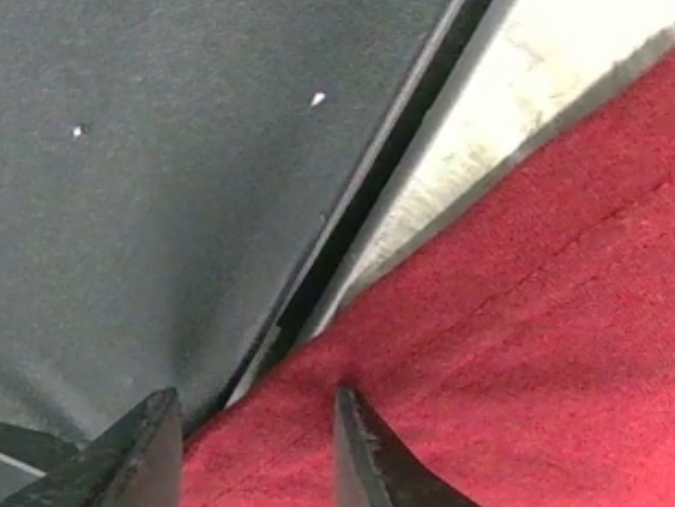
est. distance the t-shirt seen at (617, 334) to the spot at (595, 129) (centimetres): 3.4
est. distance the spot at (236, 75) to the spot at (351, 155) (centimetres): 1.9
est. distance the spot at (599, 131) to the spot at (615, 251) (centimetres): 1.9
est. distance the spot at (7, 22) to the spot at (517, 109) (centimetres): 6.8
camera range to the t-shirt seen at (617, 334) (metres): 0.128
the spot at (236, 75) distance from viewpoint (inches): 4.5
